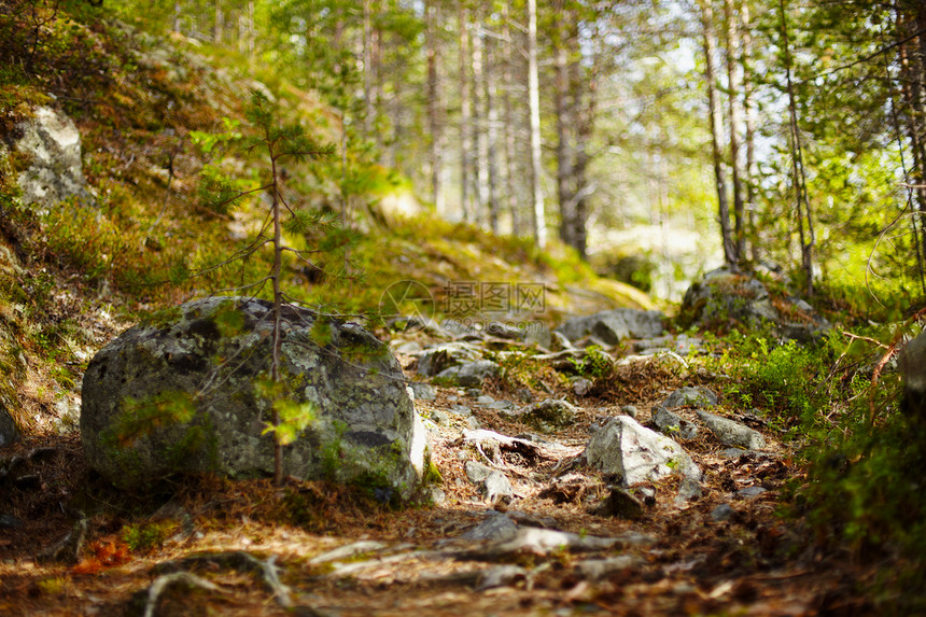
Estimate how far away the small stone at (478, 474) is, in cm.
378.3
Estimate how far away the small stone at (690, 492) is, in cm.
344.9
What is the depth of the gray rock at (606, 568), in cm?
228.9
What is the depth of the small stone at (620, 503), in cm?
317.0
